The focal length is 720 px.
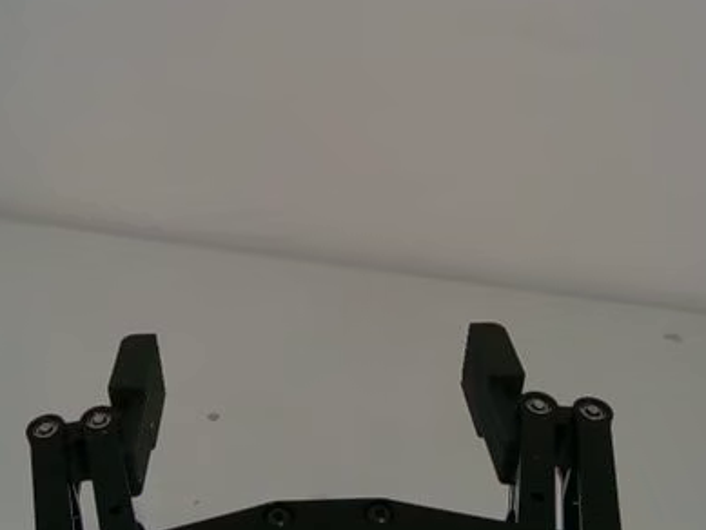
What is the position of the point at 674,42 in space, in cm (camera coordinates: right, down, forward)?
(16.9, -11.8, 39.1)

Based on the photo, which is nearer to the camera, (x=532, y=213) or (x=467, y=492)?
(x=467, y=492)

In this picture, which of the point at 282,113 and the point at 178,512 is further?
the point at 282,113

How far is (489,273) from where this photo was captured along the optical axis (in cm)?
47.5

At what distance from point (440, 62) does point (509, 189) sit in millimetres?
89

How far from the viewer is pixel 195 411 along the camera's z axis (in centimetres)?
35.1

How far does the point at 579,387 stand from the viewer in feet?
1.296

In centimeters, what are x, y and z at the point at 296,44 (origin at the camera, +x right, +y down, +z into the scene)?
(-3.3, -12.9, 41.5)

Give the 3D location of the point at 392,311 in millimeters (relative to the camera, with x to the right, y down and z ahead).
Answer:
(23, 28, 438)

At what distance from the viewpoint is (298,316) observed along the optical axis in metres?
0.424

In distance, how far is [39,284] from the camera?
0.428 metres

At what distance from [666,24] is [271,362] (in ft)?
0.902

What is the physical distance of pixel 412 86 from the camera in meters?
0.420

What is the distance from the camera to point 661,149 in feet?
1.375

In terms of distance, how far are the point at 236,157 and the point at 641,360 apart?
272mm

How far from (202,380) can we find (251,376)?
0.026 metres

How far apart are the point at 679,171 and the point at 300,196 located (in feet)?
0.739

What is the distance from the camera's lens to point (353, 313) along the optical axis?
433 mm

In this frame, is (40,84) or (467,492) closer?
(467,492)

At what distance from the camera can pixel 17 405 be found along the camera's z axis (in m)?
0.343

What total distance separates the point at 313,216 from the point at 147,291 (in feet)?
0.389
